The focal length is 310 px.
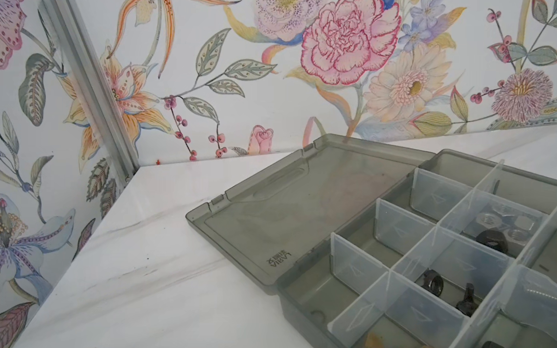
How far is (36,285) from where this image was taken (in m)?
0.41

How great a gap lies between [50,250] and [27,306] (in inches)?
3.03

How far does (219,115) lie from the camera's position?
1.944 ft

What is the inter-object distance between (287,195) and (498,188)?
0.26m

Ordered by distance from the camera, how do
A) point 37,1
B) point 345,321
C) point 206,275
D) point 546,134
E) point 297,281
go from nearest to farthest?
1. point 345,321
2. point 297,281
3. point 206,275
4. point 37,1
5. point 546,134

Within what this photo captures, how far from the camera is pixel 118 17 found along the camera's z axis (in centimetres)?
51.3

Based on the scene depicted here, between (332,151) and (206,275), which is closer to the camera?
(206,275)

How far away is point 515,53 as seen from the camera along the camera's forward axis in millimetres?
544

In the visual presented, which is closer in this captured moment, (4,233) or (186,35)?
(4,233)

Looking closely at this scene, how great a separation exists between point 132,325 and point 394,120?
1.695ft

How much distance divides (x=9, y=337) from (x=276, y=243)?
0.35 meters

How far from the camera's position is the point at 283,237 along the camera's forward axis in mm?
386

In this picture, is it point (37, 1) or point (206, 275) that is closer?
point (206, 275)

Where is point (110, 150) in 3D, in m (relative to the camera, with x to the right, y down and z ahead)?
(-0.331, -0.042, 0.595)

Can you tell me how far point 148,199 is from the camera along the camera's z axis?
0.50 m

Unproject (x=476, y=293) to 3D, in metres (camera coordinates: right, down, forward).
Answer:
(0.179, 0.103, 0.294)

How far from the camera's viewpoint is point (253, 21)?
520mm

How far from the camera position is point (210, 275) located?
0.36m

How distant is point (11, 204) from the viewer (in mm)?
385

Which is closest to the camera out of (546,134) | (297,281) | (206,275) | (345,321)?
(345,321)

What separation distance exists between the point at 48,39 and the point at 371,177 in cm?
53.5

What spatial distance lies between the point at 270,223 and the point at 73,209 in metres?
0.34

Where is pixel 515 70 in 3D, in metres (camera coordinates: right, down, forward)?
(0.387, -0.158, 0.556)
